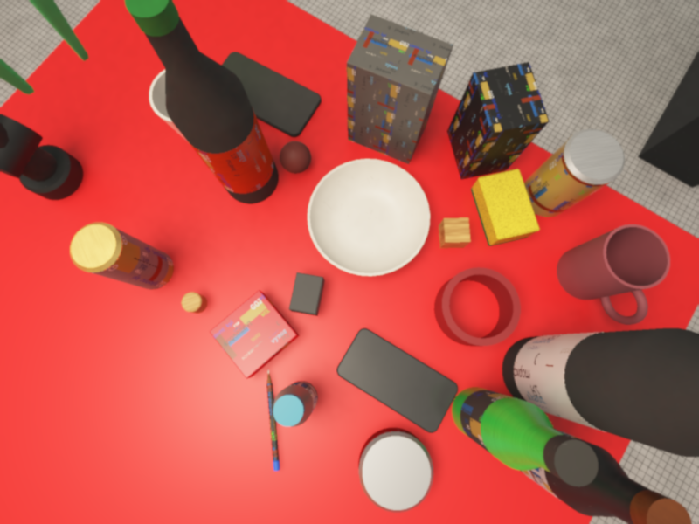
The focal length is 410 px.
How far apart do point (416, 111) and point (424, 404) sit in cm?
34.5

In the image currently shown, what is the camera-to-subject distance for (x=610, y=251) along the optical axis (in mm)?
523

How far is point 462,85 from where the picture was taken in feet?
4.617

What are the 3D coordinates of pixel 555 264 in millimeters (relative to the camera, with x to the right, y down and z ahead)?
(274, 3, 547)

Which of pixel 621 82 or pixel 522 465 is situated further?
pixel 621 82

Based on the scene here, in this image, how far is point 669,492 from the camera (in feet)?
3.752

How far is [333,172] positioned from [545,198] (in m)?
0.270

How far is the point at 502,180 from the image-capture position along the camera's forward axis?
530mm

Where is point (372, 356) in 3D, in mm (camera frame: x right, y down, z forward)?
(29, 119, 515)

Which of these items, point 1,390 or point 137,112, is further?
point 137,112

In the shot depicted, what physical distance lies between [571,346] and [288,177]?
40.0 centimetres

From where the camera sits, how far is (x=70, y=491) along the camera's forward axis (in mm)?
492

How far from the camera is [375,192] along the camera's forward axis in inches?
22.16

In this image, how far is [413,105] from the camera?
44.5 centimetres

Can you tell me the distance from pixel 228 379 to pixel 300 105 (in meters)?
0.387

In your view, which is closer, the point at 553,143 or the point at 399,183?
the point at 399,183

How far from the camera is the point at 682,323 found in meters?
0.530
